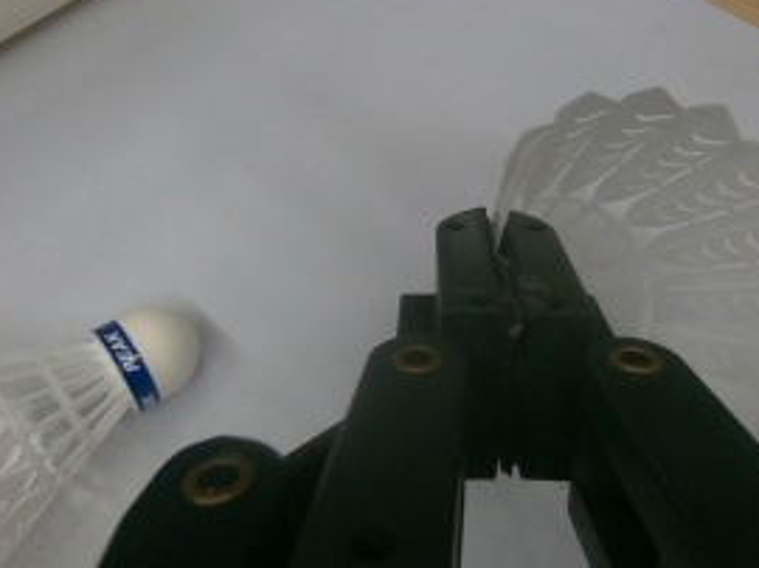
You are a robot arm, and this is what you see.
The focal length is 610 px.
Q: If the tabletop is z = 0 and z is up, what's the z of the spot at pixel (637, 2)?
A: 0.0 inches
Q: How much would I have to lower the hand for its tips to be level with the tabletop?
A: 3.2 inches
